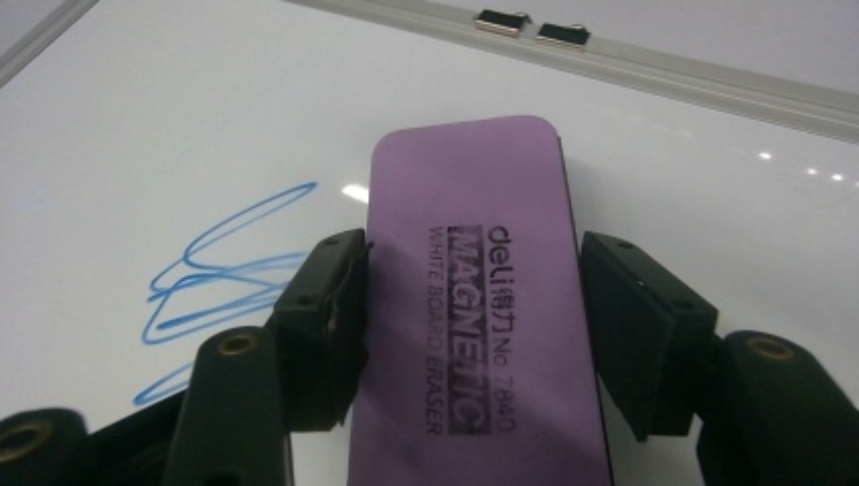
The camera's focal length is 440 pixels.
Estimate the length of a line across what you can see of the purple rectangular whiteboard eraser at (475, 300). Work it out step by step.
True span ~ 4.2 cm
Endpoints: (369, 300), (582, 300)
Span in pixels = 582 - 369 = 213 px
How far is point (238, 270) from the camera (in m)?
0.15
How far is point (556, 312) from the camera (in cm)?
8.3
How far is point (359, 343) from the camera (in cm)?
8.5
